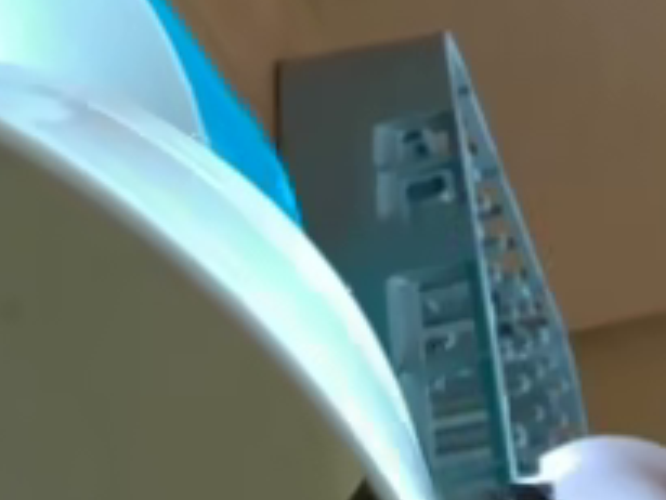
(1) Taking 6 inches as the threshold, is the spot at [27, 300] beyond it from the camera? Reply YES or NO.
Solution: NO
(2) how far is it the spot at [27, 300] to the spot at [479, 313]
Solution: Roughly 15.8 inches
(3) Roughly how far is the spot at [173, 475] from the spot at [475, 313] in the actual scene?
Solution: Roughly 15.5 inches
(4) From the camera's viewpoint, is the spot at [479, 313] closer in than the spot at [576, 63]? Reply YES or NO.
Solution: YES
